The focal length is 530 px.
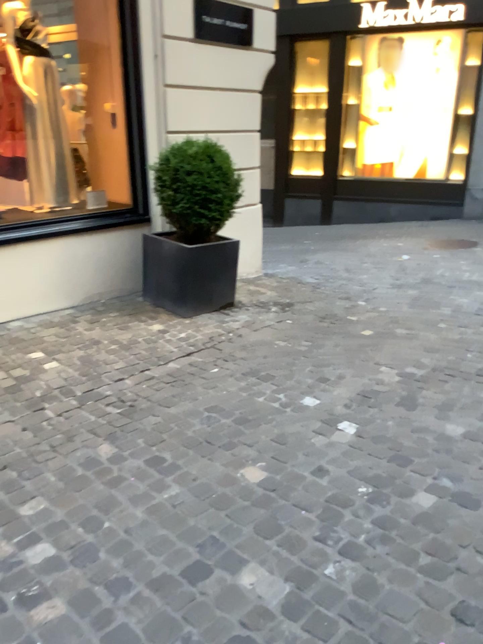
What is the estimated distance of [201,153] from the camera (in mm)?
4238

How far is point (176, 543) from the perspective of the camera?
5.97 feet

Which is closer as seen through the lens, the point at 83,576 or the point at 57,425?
the point at 83,576

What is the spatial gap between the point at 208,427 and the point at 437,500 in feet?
3.63

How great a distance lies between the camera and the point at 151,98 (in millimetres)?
4547

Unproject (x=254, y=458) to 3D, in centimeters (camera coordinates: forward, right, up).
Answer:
(234, 6, -63)

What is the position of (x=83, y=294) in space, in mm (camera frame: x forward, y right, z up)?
(4492, -1332, 174)

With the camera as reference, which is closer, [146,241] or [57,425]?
[57,425]

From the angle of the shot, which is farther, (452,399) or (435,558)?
(452,399)

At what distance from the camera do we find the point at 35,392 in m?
3.07

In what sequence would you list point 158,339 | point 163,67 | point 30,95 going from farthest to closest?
1. point 163,67
2. point 30,95
3. point 158,339

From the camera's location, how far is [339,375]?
3252mm

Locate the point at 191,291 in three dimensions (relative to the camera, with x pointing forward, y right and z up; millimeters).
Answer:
(4449, -413, 194)

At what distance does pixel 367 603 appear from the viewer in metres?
1.55

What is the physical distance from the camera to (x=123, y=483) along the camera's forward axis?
218 centimetres

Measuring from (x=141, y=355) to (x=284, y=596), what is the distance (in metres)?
2.28

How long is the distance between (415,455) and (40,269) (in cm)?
313

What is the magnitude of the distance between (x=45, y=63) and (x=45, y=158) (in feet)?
2.43

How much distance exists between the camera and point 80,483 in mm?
2189

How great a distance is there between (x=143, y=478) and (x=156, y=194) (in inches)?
104

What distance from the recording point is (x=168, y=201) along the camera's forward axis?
4.21 m

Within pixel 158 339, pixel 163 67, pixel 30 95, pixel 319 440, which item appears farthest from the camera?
pixel 163 67

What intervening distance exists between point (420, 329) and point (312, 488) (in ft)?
7.59
